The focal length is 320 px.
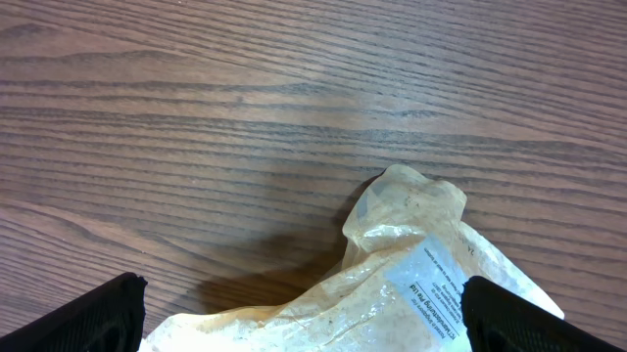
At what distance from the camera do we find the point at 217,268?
0.703 feet

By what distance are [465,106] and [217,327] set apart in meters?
0.18

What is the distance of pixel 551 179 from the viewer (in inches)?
7.43

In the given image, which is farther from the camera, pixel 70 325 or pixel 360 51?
pixel 360 51

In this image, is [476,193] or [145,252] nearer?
[476,193]

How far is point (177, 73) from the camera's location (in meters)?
0.20

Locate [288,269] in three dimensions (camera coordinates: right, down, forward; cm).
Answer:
(-1.5, 6.3, 21.0)

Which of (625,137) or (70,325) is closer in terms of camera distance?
(70,325)

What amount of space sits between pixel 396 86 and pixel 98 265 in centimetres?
23.4

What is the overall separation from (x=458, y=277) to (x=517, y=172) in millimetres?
82

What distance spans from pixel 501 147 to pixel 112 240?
26.0 centimetres

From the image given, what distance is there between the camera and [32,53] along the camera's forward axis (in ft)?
0.68

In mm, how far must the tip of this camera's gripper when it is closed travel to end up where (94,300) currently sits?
55

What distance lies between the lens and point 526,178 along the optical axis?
7.47 inches

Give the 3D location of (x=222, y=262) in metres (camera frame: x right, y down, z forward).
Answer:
(-0.059, 0.059, 0.213)

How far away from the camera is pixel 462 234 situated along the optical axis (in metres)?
0.19

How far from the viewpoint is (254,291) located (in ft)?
0.70

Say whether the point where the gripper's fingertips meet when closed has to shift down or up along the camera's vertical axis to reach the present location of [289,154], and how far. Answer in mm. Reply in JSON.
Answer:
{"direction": "up", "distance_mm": 48}

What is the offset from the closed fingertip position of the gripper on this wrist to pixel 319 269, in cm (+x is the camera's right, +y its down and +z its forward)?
(0.6, 2.7, 11.3)

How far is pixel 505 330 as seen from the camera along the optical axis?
0.247 feet

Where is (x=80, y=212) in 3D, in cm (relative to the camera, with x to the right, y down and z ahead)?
(-15.9, 2.6, 21.8)

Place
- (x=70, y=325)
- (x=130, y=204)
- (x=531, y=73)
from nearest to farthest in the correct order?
(x=70, y=325) → (x=531, y=73) → (x=130, y=204)

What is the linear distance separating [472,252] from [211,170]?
16.7 centimetres

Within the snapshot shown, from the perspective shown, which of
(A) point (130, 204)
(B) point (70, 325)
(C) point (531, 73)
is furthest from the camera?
(A) point (130, 204)

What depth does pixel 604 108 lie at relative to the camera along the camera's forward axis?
0.18 meters

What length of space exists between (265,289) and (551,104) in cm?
21.0

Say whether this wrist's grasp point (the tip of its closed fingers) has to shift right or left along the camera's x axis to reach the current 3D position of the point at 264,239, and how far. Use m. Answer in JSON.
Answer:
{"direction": "left", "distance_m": 0.030}
